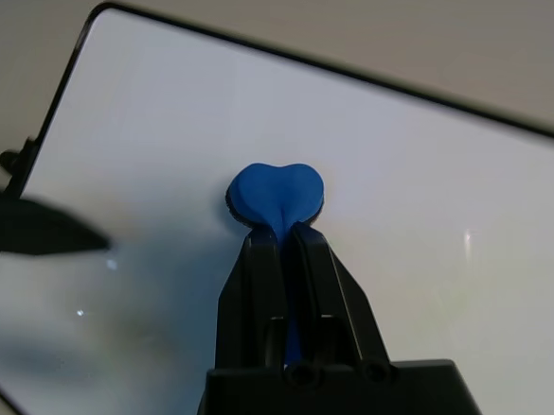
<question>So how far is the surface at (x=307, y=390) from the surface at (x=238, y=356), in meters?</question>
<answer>Estimated: 0.019 m.</answer>
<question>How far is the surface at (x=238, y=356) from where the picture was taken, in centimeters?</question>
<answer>It's roughly 7.9 cm from the lens.</answer>
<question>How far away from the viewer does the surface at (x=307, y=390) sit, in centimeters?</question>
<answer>The depth is 6.5 cm.</answer>
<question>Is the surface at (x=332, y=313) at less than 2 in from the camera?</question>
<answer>no</answer>
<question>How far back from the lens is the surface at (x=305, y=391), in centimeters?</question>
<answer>About 6.5 cm from the camera.</answer>
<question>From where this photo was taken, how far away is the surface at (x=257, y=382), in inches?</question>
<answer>Estimated at 2.6 in.</answer>
